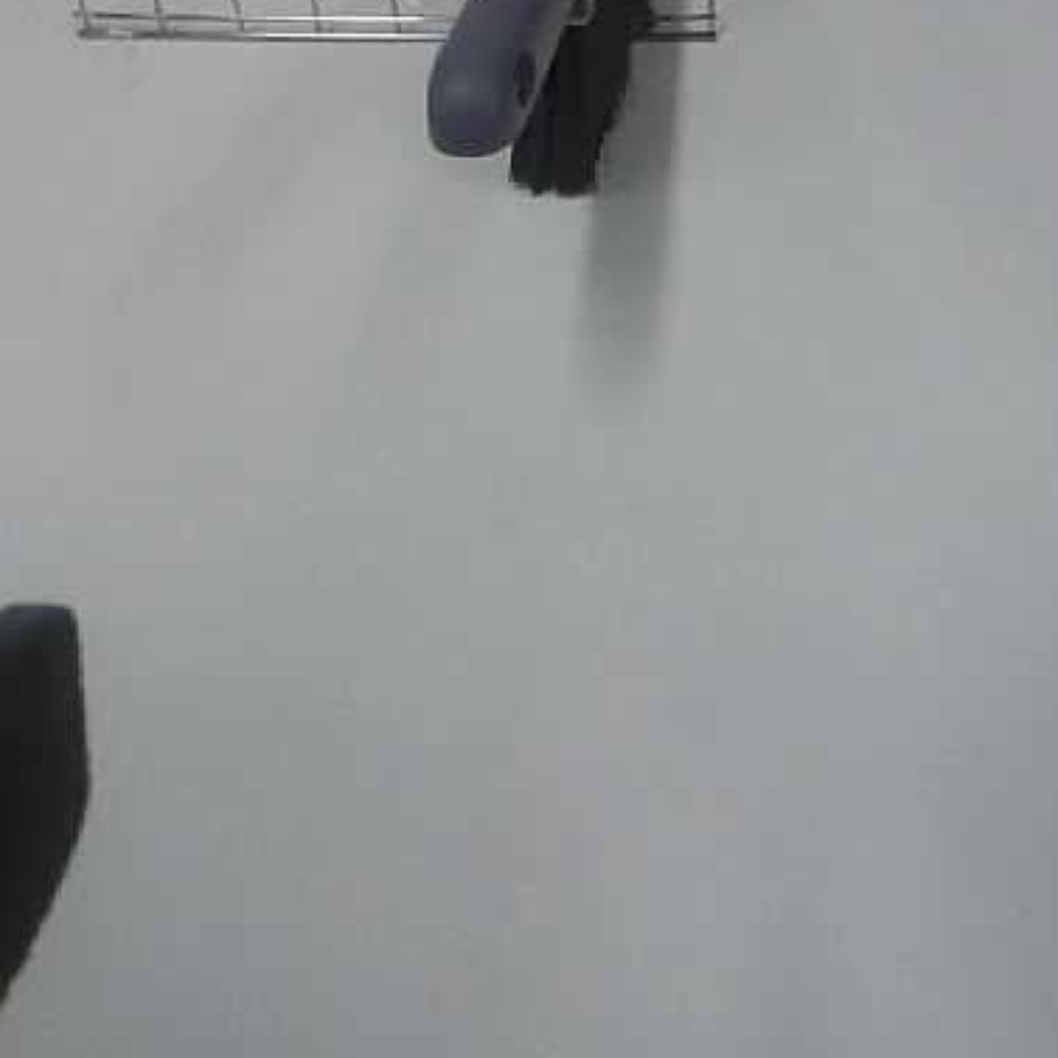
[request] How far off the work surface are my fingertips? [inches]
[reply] about 10.3 inches
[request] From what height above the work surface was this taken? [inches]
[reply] about 14.5 inches
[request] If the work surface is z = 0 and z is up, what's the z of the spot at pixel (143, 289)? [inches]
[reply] about 0.0 inches
